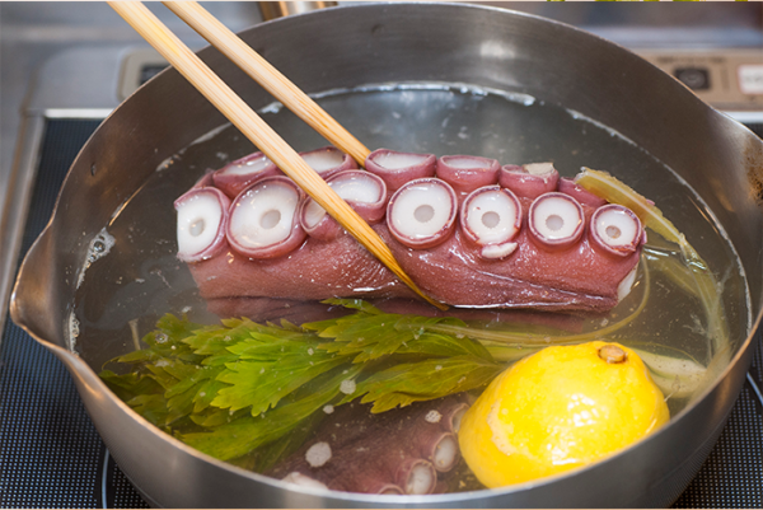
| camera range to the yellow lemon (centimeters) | 33.8 |
